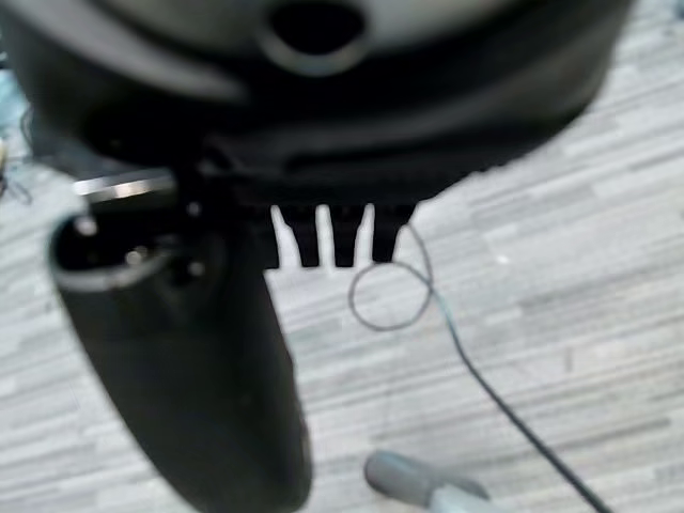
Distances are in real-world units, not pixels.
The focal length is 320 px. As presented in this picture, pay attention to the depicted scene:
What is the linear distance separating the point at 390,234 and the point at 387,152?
8.6 centimetres

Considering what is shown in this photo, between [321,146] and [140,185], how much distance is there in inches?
1.11

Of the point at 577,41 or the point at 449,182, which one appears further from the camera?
the point at 449,182

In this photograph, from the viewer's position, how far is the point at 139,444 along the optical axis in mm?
59

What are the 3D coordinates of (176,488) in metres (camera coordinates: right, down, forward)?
(-0.034, 0.046, 0.066)

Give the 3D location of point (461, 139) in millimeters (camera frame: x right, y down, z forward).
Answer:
(20, -21, 51)

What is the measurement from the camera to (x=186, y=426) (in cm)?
5.6

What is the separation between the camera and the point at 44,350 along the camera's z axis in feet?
3.05

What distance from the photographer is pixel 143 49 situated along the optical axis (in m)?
0.04

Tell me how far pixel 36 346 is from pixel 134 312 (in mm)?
1284

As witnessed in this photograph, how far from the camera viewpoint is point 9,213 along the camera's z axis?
130.0 cm

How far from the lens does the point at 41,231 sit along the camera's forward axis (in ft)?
3.84

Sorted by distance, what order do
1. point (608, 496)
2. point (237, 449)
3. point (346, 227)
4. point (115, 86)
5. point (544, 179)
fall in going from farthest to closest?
point (544, 179), point (608, 496), point (346, 227), point (237, 449), point (115, 86)

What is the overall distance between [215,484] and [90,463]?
0.98m

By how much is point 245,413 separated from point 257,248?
0.103 feet

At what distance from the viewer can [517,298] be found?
0.64m

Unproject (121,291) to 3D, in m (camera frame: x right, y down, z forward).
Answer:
(-0.031, 0.003, 0.044)

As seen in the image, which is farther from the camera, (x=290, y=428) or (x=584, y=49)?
(x=290, y=428)

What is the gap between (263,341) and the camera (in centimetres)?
6.1

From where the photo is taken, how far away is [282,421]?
67 mm

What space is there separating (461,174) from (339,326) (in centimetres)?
65.0

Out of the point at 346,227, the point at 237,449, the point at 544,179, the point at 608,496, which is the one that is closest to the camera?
the point at 237,449

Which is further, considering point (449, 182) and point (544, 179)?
point (544, 179)
